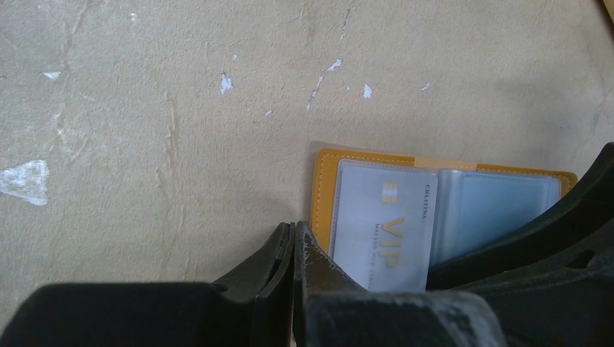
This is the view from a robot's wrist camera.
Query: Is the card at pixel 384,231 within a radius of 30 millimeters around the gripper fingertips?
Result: Nope
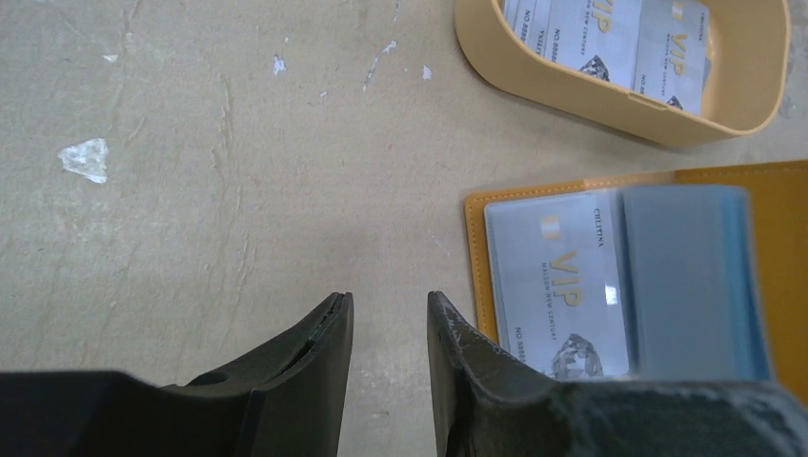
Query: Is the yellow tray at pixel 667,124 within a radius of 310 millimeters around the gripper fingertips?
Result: Yep
